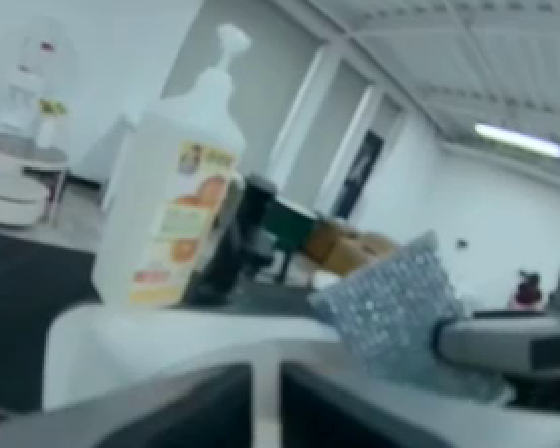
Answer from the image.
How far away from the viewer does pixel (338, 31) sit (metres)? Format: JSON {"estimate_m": 3.35}
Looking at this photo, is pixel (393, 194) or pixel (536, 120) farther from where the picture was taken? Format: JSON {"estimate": "pixel (393, 194)"}
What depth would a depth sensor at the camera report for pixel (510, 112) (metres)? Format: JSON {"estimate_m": 3.21}
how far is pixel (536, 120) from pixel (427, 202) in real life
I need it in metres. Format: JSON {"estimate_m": 2.26}
